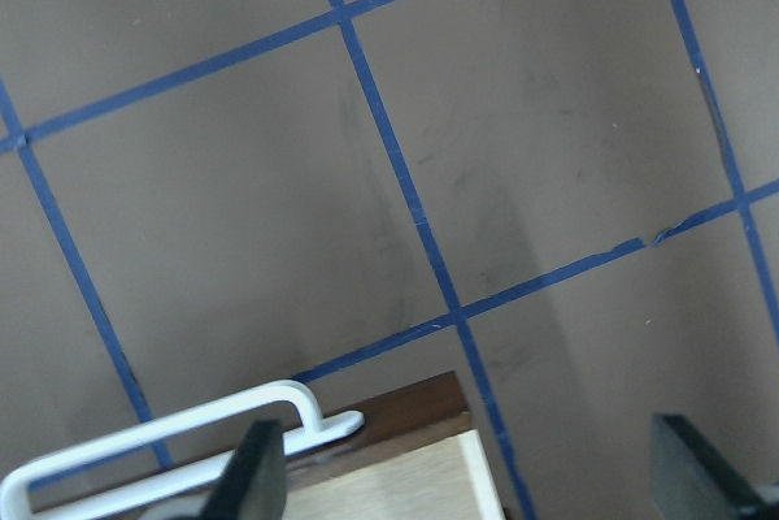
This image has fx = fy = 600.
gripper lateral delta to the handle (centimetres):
left 6.4
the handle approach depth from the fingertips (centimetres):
14.1
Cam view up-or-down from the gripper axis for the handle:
down
